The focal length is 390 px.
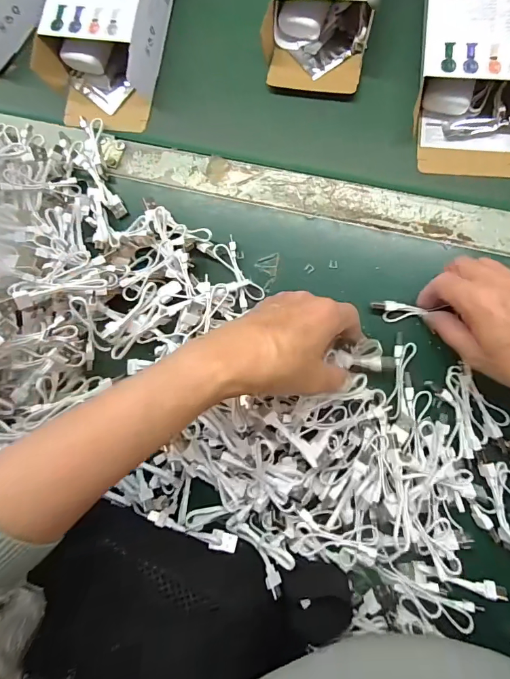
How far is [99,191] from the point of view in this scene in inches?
14.91

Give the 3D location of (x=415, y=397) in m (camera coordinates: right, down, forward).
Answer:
(0.137, 0.046, 0.327)

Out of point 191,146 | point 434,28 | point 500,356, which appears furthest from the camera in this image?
point 191,146

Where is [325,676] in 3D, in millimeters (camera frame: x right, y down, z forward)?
(46, 200, 270)

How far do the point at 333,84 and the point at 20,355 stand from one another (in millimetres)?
381

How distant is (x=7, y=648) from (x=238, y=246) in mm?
294

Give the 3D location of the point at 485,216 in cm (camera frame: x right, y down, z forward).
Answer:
(21.4, -11.4, 32.4)

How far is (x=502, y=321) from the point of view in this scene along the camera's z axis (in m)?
0.24

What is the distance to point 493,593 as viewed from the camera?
31.0 cm

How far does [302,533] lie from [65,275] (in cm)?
29.1

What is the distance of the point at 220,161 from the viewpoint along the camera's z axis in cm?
37.4

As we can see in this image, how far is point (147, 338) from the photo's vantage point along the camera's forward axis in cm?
37.0

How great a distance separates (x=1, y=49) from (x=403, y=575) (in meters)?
0.65

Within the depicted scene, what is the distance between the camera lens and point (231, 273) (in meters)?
0.36

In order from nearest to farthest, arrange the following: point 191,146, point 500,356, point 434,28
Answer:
1. point 500,356
2. point 434,28
3. point 191,146

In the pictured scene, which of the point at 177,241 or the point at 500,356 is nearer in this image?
the point at 500,356

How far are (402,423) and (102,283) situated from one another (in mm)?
283

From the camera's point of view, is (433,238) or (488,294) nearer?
(488,294)

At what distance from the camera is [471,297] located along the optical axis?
25.8cm

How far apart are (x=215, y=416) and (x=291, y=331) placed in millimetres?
125

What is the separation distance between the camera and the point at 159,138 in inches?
15.48

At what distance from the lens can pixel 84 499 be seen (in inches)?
9.70

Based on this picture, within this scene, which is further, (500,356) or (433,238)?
(433,238)
